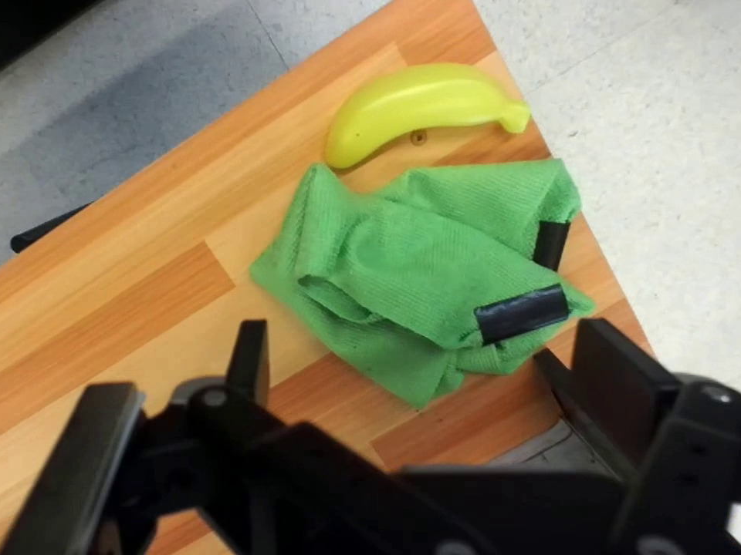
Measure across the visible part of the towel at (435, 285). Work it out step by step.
Real span: about 15.6 cm
Edges: (263, 289), (568, 282)
Apparent span = sqrt((568 - 263)^2 + (289 - 282)^2) = 305 px
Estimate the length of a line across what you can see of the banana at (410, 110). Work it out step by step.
Real span: about 9.2 cm
Edges: (329, 127), (505, 91)
Apparent span = sqrt((505 - 329)^2 + (127 - 91)^2) = 180 px
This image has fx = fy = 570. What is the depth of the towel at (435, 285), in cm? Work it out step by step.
Distance from the camera = focal length * real span / apparent span = 570 * 15.6 / 305 = 29.2 cm
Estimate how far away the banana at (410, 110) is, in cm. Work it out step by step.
Distance from the camera = focal length * real span / apparent span = 570 * 9.2 / 180 = 29.1 cm
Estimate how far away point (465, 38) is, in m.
0.294
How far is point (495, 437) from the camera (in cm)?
34.9
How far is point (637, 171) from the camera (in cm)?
92.7
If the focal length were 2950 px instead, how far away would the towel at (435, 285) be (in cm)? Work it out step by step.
Distance from the camera = focal length * real span / apparent span = 2950 * 15.6 / 305 = 150.9 cm
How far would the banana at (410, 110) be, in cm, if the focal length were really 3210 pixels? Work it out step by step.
Distance from the camera = focal length * real span / apparent span = 3210 * 9.2 / 180 = 164.1 cm
